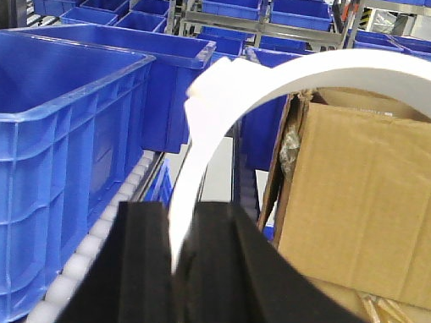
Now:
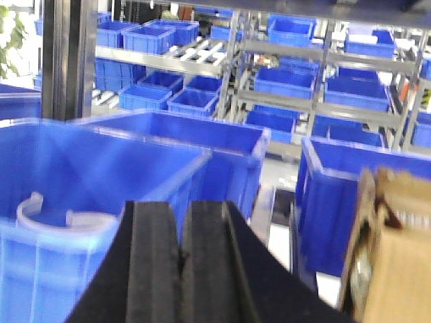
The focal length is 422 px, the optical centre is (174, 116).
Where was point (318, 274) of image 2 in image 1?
[258, 171]
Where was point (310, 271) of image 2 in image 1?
[249, 168]
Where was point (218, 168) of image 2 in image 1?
[163, 74]
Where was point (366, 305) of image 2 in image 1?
[294, 171]
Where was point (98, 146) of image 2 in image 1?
[35, 53]
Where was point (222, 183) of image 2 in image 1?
[166, 87]
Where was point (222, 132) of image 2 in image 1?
[167, 43]
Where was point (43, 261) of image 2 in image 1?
out of view
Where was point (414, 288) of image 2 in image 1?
[337, 152]
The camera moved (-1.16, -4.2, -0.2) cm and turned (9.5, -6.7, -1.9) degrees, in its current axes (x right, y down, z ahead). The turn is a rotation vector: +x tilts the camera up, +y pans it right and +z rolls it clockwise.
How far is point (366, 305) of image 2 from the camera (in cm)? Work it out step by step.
Match in image 1: (294, 171)
Lens distortion: small
Corrected for the turn = (294, 171) rotated by (-9.5, 6.7, 1.9) degrees = (352, 254)
Parallax in y = 254 - 305 = -51 px
Pixels from centre = 254 - 116 = 138 px
Depth = (focal length * move down - pixels from centre * move ahead) / parallax = (422 * (-4.2) - 138 * (-0.2)) / (-51) = (-1772.4 - (-27.6)) / (-51) = -1744.8 / (-51) = 34.2 cm
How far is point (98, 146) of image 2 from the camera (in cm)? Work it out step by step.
Match in image 1: (35, 53)
Lens distortion: small
Corrected for the turn = (35, 53) rotated by (-9.5, 6.7, 1.9) degrees = (90, 121)
Parallax in y = 121 - 146 = -25 px
Pixels from centre = 121 - 116 = 5 px
Depth = (focal length * move down - pixels from centre * move ahead) / parallax = (422 * (-4.2) - 5 * (-0.2)) / (-25) = (-1772.4 - (-1)) / (-25) = -1771.4 / (-25) = 70.9 cm
